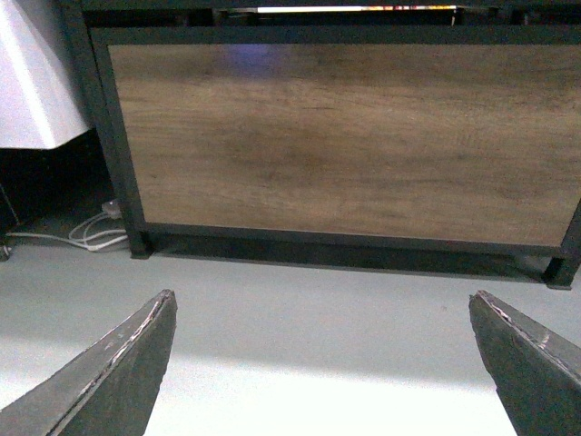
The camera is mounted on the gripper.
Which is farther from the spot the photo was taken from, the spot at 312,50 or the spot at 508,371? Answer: The spot at 312,50 is deeper.
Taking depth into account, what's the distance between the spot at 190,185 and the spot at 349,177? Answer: roughly 35.8 cm
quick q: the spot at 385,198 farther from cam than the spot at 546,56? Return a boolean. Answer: true
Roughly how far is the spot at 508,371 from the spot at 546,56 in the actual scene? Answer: It's about 73.6 cm.
